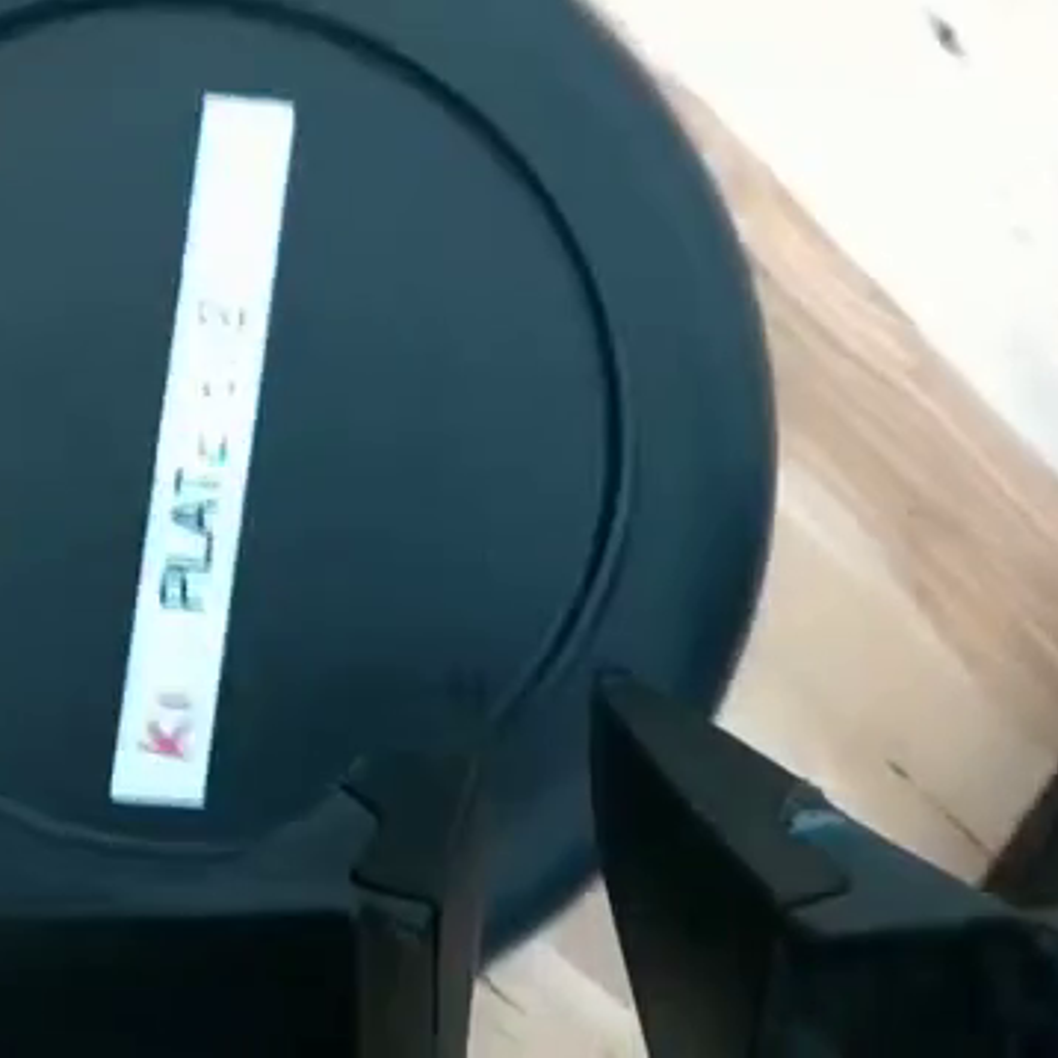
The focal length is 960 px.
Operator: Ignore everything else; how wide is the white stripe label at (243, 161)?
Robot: 13 millimeters wide.
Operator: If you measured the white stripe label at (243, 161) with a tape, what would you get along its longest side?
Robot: 100 millimeters, roughly.
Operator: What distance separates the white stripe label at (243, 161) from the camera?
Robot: That's 135 millimeters.
